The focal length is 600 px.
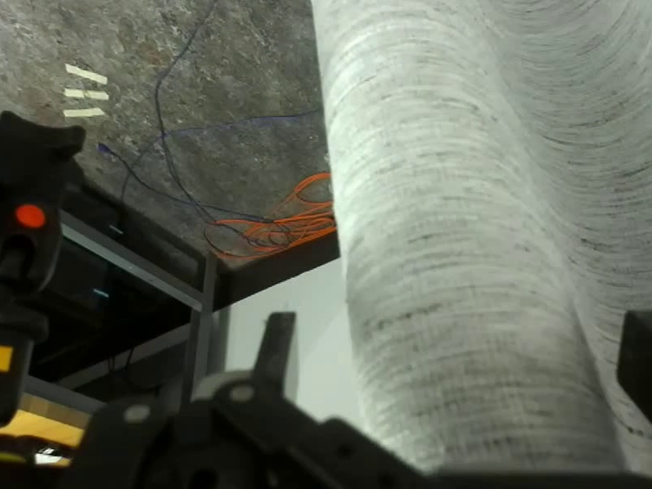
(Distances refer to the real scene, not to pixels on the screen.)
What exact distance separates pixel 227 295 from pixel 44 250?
2.225 metres

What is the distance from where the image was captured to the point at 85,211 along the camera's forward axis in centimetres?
210.4

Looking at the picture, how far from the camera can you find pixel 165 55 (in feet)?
5.624

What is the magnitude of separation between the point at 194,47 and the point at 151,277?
86.1cm

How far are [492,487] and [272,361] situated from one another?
55 millimetres

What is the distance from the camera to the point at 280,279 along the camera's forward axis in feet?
7.533

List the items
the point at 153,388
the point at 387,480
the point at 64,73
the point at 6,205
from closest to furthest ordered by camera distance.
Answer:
the point at 387,480
the point at 6,205
the point at 64,73
the point at 153,388

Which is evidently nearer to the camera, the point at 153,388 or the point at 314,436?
the point at 314,436

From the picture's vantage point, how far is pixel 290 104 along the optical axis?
1814 mm

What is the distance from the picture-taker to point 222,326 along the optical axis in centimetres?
237.0

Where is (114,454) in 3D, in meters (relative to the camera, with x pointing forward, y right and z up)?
(0.098, -0.034, -0.034)

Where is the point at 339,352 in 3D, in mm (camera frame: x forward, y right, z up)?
(1941, 45, -352)

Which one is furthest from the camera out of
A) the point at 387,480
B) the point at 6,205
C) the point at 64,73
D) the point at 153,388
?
the point at 153,388

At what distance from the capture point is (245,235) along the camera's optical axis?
2323 millimetres

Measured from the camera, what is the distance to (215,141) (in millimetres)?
1952

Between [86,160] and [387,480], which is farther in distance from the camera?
[86,160]

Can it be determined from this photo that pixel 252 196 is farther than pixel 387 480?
Yes

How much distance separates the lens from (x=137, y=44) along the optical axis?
1697 millimetres

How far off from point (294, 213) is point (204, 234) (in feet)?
1.260

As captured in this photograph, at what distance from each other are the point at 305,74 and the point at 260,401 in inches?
66.60

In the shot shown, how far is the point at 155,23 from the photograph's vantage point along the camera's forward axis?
1.638 m

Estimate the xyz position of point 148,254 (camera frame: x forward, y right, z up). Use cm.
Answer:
(229.0, -67.1, -3.9)

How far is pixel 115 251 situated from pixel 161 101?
1.833 ft
